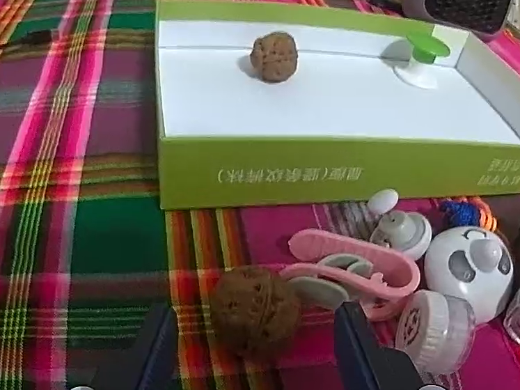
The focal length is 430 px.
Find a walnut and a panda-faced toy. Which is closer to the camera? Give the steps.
Walnut: at (257, 313), depth ~ 11.8 cm
Panda-faced toy: at (468, 271), depth ~ 14.6 cm
Compare the depths: 11.8 < 14.6
Closer to the camera: walnut
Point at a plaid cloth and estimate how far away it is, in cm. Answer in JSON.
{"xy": [12, 164], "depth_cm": 17.5}
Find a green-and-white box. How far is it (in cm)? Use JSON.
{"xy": [360, 170], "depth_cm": 16.9}
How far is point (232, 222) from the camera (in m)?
0.170
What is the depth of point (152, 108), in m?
0.214
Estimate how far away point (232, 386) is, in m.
0.124
